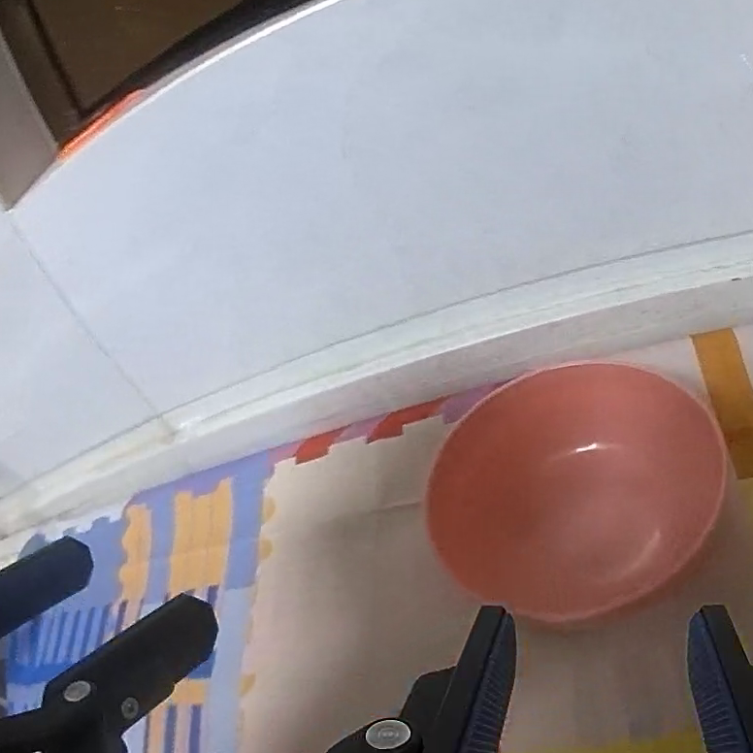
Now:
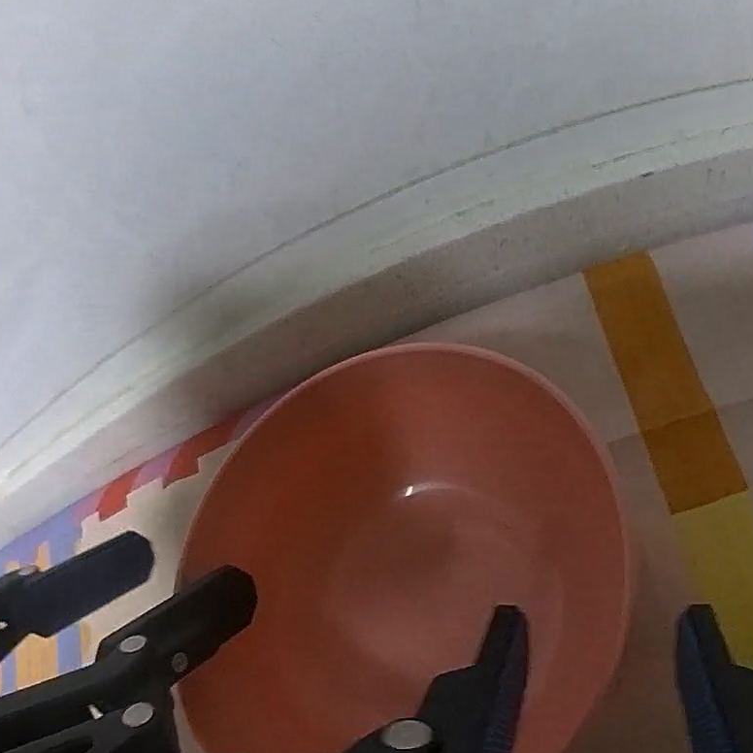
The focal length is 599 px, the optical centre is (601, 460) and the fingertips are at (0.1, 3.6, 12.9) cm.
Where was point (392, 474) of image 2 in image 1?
[574, 437]
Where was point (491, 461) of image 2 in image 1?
[644, 431]
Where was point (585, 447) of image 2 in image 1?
[708, 426]
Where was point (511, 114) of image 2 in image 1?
[658, 232]
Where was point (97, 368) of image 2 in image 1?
[329, 347]
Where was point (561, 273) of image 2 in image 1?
[677, 335]
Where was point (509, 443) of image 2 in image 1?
[655, 419]
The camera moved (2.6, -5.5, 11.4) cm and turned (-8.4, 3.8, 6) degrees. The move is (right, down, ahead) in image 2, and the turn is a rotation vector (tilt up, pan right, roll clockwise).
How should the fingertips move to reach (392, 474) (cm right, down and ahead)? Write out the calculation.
Same point in image 1: (574, 437)
Lens distortion: too large to triangulate
Depth by eye: about 16.8 cm
Right of the camera: about -6.1 cm
Down from the camera: about 0.4 cm
From the fingertips = (right, down, depth) - fingertips = (-6.1, 0.4, 16.8) - (0.1, 3.6, 12.9) = (-6.2, -3.2, 3.9) cm
Between the fingers? no
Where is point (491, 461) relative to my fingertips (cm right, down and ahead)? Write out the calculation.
Same point in image 1: (644, 431)
Lens distortion: small
Without the rotation = (644, 431) rotated by (8.4, -3.8, -6) degrees = (597, 340)
Shift in y = 340 - 461 = -121 px
Pixels from centre = 340 - 460 = -120 px
Depth = (focal length * move down - pixels from centre * move ahead) / shift = (599 * (-5.5) - (-120) * 11.4) / (-121) = (-3294.5 - (-1368)) / (-121) = -1926.5 / (-121) = 15.9 cm
Right of the camera = (x - centre x) * depth / focal length = (491 - 601) * 15.9 / 599 = -2.9 cm
Down from the camera = (y - centre y) * depth / focal length = (461 - 460) * 15.9 / 599 = 0.0 cm
From the fingertips = (right, down, depth) - fingertips = (-2.9, 0.0, 15.9) - (0.1, 3.6, 12.9) = (-3.0, -3.6, 3.0) cm
Between the fingers? no
